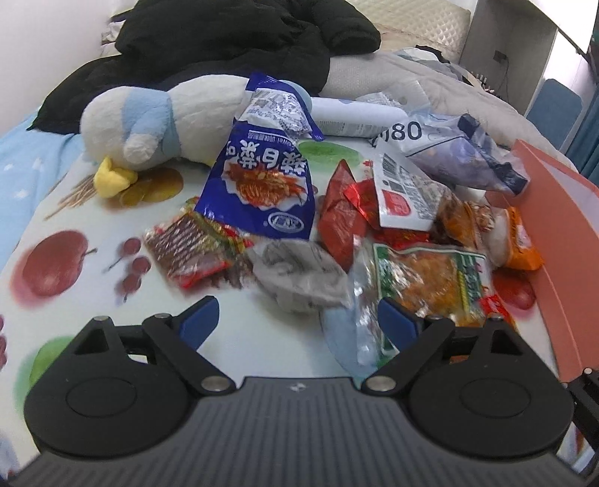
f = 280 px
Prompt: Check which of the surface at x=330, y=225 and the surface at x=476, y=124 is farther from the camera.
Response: The surface at x=476, y=124

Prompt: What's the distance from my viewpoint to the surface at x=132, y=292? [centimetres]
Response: Approximately 19.0 cm

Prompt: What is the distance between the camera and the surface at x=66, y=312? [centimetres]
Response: Approximately 15.9 cm

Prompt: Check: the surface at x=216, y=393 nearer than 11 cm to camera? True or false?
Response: True

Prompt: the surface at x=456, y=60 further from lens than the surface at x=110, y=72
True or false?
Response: True

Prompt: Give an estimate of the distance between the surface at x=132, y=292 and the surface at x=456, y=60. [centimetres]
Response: Approximately 211.4 cm

